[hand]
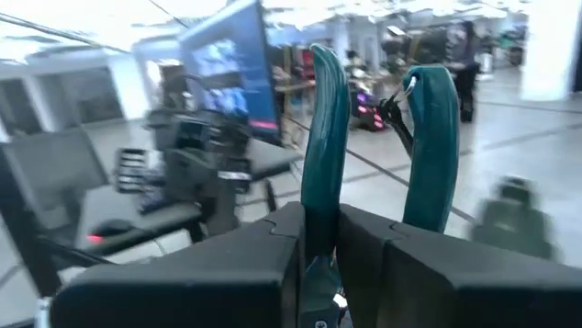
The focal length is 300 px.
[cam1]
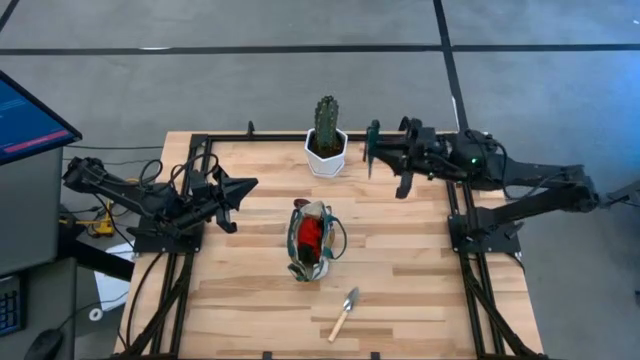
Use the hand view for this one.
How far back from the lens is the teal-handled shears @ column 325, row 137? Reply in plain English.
It's 0.09 m away.
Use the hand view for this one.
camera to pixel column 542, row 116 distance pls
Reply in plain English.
About 4.62 m.
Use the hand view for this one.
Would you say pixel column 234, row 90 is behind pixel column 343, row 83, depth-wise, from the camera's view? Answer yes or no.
yes
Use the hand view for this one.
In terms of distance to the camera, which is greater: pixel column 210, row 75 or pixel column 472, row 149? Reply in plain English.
pixel column 472, row 149
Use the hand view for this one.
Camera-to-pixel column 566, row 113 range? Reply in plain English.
Pixel column 566, row 113 sits about 4.61 m away.
